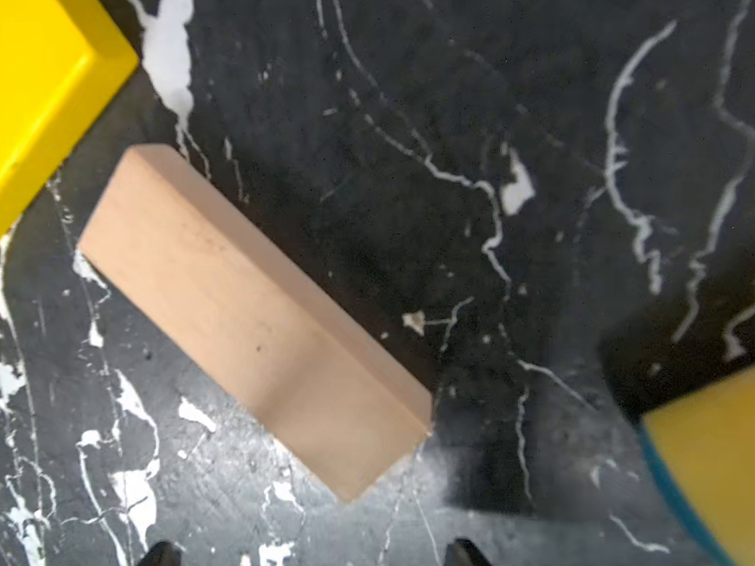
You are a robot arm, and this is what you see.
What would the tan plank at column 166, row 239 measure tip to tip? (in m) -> 0.073 meters
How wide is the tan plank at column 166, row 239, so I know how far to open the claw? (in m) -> 0.027 meters
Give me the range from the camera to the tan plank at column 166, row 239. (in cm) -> 9.0 centimeters
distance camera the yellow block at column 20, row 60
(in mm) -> 88 millimeters
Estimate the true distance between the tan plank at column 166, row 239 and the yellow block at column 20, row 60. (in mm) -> 40 millimeters
